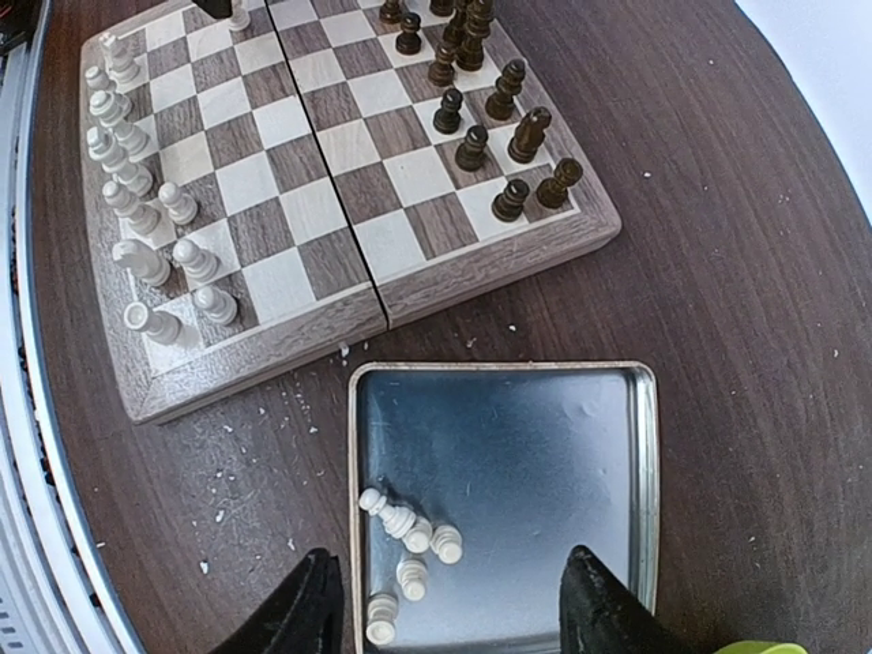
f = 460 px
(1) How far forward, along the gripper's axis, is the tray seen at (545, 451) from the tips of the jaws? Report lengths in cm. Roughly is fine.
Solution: ~13 cm
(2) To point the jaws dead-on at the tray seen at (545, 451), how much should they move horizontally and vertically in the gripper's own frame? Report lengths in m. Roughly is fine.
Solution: right by 0.05 m, down by 0.07 m
